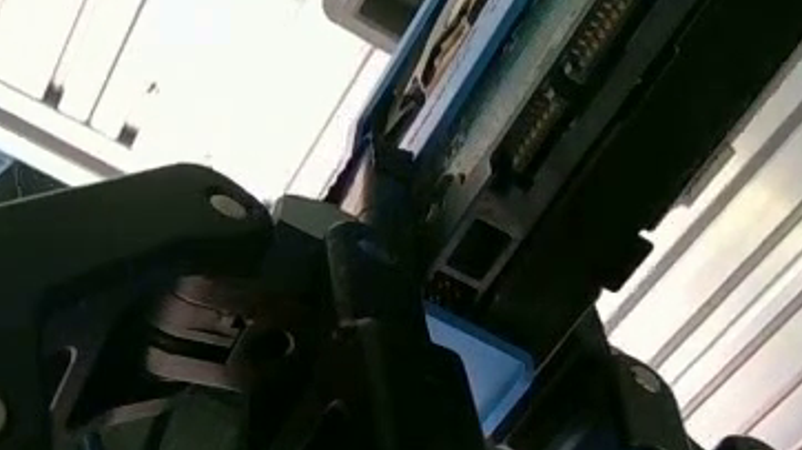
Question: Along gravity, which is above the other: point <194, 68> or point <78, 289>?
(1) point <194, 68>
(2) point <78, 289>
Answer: (2)

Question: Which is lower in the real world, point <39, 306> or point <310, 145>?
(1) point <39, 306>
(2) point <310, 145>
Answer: (2)

